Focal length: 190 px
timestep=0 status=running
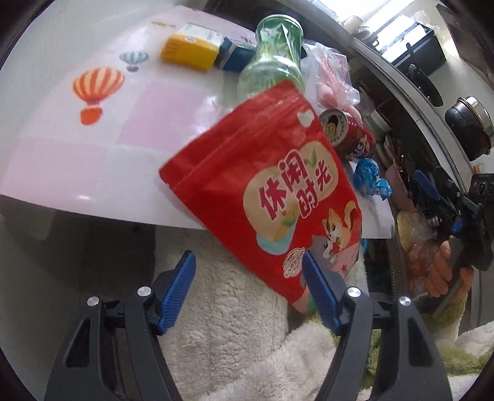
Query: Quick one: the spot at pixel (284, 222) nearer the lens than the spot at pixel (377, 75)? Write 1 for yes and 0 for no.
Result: 1
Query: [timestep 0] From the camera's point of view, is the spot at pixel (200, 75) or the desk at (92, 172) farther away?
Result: the spot at pixel (200, 75)
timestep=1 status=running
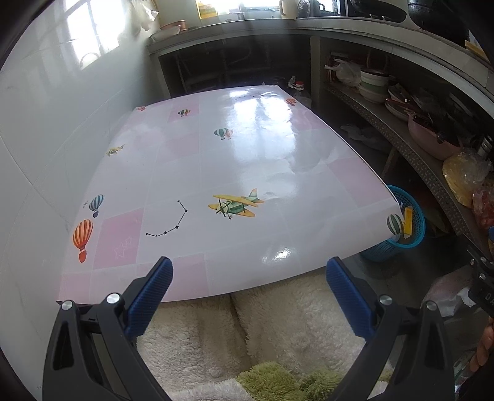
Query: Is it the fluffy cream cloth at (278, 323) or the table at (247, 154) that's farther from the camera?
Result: the table
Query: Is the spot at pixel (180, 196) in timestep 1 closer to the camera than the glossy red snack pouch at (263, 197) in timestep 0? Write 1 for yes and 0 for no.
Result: 0
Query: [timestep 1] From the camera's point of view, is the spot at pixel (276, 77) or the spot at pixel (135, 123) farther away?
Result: the spot at pixel (276, 77)
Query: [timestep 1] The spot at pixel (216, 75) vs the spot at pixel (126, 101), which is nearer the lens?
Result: the spot at pixel (126, 101)
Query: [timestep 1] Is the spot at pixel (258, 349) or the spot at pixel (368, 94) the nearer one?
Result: the spot at pixel (258, 349)
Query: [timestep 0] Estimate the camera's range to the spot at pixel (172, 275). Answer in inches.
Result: 3.3 inches
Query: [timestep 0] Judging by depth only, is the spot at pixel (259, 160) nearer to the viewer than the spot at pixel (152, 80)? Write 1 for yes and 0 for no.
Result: 1
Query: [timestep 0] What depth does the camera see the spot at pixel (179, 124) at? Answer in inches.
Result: 5.5 inches
